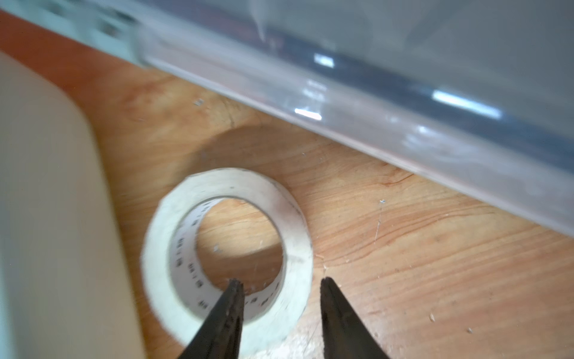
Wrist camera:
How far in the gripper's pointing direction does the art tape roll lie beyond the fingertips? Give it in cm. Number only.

2.8

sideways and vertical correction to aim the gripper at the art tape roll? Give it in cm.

7.0 to the left; 4.4 down

